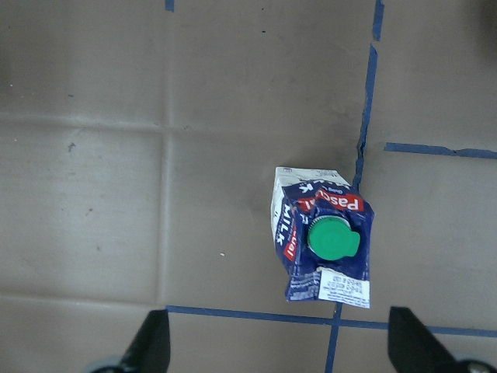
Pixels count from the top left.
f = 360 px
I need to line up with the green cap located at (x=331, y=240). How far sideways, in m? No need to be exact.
Close to 0.05 metres to the right.

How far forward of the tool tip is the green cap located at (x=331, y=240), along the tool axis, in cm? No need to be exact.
Something like 10 centimetres.

